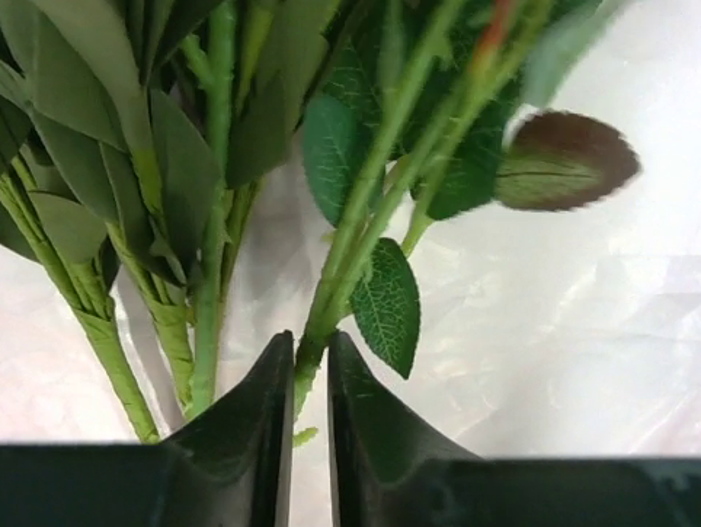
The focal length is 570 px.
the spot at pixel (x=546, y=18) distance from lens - 11 centimeters.
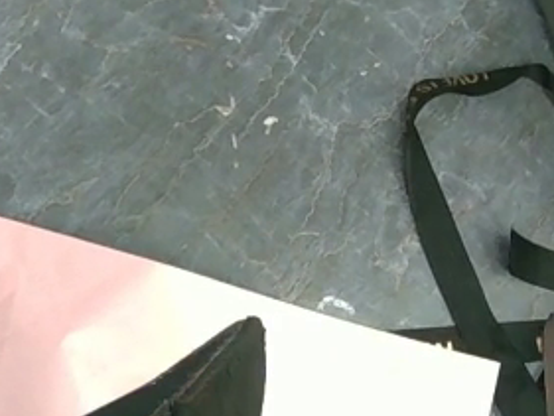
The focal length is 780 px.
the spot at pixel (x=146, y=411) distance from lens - 10 centimeters.
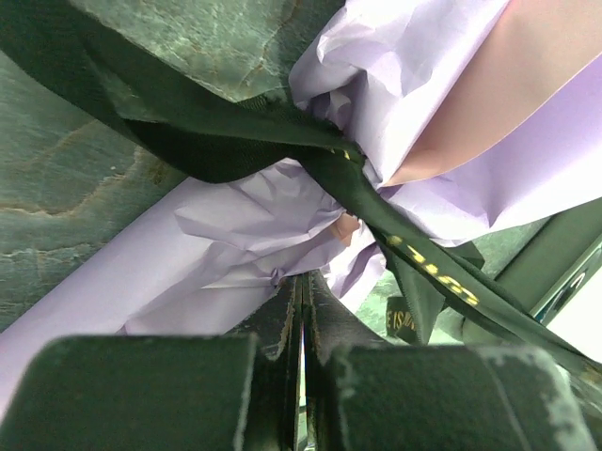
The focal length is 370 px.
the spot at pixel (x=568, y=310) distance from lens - 73 centimeters.
